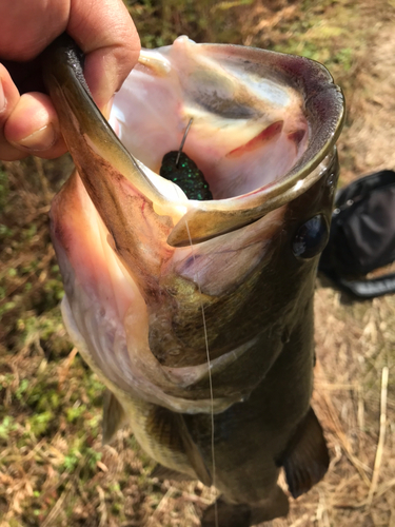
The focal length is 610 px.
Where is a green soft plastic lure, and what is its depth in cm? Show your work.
Location: (185, 175)
Edges: (164, 155), (212, 198)
Size in the image = √((212 − 164)² + (198 − 155)²) = 64 px
Physical size ≈ 2.6 cm
Distance = focal length × physical size ÷ size in the image = 610 × 2.6 ÷ 64 = 24.8 cm
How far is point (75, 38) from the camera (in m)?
0.198
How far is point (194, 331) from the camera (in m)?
0.217
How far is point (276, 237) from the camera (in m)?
0.207
